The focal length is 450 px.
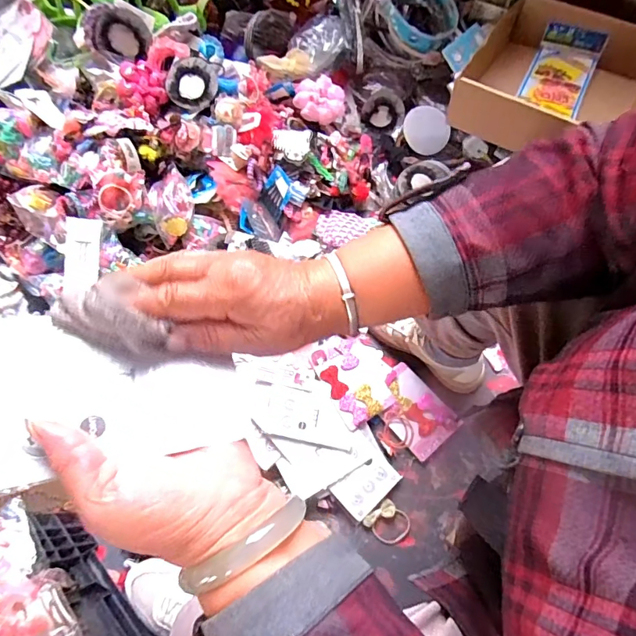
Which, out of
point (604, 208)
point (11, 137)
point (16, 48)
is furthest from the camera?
point (16, 48)

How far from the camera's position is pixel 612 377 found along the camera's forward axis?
0.219 m

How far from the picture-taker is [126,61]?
32.14 inches

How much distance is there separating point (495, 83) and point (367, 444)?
2.365 feet

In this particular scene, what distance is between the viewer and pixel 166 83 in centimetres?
84.6

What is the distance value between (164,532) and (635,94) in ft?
3.521

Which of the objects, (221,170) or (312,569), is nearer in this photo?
(312,569)

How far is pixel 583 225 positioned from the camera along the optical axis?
28.5cm

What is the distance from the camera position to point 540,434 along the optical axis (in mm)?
247

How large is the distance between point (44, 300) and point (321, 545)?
2.354ft

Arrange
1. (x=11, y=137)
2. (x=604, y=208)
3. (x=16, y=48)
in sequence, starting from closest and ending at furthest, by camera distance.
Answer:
(x=604, y=208) < (x=11, y=137) < (x=16, y=48)

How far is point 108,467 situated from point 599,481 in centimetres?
24.1

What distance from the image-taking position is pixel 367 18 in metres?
0.930

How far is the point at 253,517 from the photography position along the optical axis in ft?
0.787

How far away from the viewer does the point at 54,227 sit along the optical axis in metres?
0.748

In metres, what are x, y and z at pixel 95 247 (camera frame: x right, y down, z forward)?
(-0.375, -0.119, 0.764)

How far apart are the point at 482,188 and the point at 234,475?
0.235 m

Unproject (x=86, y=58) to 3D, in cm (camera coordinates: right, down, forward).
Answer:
(-41.7, -46.7, 81.6)

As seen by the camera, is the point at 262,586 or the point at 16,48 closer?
the point at 262,586

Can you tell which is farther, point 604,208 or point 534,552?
point 604,208

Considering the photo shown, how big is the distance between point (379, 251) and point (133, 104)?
0.718 m

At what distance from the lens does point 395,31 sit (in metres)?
0.898

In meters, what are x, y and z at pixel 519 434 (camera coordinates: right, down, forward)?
(0.119, 0.069, 0.267)
